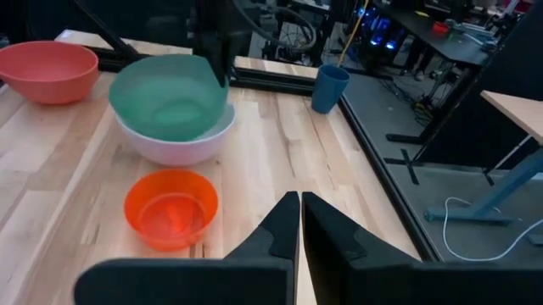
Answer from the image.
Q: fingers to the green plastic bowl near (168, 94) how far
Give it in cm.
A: approx 42.3 centimeters
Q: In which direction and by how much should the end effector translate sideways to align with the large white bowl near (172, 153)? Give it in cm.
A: That's 15.5 centimeters left.
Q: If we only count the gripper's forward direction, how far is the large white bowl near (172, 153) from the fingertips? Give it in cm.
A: Something like 27.4 centimeters.
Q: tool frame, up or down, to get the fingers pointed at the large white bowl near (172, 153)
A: Go down.
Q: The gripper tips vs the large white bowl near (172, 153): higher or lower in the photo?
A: The gripper tips are lower in the photo.
